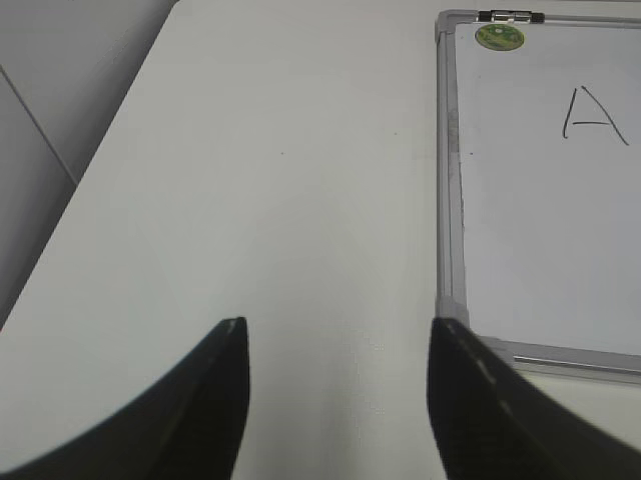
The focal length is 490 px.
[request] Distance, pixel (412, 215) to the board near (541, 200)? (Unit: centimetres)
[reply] 11.3 cm
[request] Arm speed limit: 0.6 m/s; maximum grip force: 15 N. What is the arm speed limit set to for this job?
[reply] 0.6 m/s
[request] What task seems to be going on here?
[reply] It seems to involve writing on or wiping a small whiteboard.
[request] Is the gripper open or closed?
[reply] The gripper is open.
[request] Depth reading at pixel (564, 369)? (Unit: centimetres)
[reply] 34.5 cm
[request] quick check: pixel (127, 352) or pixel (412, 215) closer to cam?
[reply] pixel (127, 352)
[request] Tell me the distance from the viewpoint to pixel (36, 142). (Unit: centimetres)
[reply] 49.7 cm
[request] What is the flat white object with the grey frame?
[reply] It is a small whiteboard.
